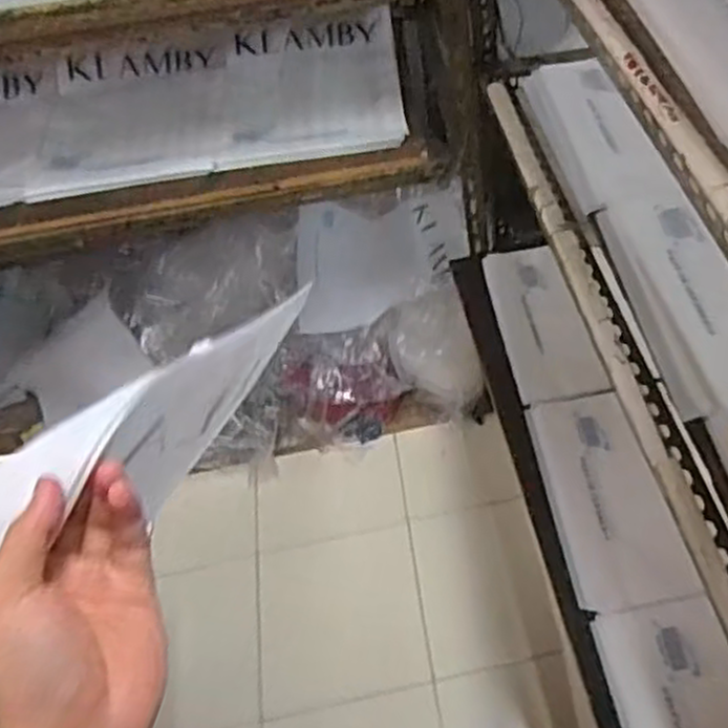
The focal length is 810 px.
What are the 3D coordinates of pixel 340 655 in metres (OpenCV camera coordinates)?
(-0.034, 0.500, 1.489)

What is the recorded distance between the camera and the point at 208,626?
59.84 inches

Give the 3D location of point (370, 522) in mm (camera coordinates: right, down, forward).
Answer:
(19, 302, 1620)

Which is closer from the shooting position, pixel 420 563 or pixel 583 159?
pixel 583 159

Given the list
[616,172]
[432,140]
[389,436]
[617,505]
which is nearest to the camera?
[616,172]

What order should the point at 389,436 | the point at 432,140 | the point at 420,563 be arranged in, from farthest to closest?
the point at 389,436 → the point at 420,563 → the point at 432,140

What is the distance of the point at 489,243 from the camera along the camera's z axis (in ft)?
4.455

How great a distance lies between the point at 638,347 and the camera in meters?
0.789

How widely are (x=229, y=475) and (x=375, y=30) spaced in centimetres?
89.6

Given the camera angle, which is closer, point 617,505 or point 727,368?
point 727,368

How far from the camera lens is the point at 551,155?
97.2 cm

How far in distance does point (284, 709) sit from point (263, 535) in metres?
0.314

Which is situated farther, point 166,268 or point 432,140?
point 166,268

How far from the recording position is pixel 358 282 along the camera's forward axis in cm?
171.1

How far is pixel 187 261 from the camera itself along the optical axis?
5.566ft

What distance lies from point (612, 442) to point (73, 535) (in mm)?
841

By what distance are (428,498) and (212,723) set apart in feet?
1.709

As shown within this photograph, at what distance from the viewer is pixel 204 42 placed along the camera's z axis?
1.406m

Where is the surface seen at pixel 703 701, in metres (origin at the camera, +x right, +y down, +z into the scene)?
(0.383, 0.376, 0.918)

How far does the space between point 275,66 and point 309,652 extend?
1.030 metres

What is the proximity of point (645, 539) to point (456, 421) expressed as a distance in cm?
68.9

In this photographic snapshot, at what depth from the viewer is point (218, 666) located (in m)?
1.481

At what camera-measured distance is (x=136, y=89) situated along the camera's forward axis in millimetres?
1407
